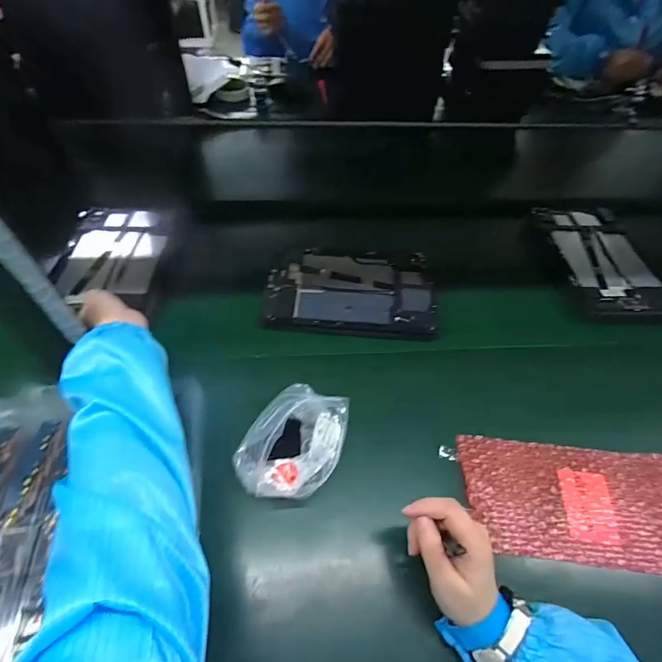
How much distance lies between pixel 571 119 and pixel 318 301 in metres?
0.954

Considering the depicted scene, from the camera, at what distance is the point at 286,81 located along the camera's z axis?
3.452 ft

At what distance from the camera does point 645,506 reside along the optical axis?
0.414m

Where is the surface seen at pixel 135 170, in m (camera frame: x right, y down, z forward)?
(-0.447, -0.369, 0.892)

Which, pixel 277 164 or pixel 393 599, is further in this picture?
pixel 277 164

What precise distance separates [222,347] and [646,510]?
0.531m

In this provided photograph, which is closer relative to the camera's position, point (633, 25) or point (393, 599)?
point (393, 599)

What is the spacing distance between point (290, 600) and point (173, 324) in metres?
0.359

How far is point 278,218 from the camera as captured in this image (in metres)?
1.018

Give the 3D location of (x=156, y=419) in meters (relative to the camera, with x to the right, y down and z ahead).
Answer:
(-0.143, 0.072, 0.319)

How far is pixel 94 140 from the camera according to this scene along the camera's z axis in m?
0.829

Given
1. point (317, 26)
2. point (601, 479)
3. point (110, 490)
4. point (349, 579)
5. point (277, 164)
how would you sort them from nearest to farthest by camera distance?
point (110, 490) < point (349, 579) < point (601, 479) < point (277, 164) < point (317, 26)

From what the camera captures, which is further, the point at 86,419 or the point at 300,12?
the point at 300,12

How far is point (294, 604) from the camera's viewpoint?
1.185 feet

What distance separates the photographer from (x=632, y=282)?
590 millimetres

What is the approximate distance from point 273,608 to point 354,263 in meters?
0.441

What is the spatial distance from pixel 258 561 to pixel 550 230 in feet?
2.172

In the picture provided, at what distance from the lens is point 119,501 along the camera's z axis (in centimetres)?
25.8

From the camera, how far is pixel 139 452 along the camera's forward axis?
296 millimetres

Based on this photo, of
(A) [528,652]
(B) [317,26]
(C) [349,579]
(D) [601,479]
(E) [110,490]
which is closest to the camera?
(E) [110,490]

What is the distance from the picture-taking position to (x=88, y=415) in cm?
30.5

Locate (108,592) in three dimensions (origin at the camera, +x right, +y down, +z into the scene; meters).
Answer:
(-0.118, 0.138, 0.206)

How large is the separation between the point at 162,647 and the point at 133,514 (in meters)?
0.077
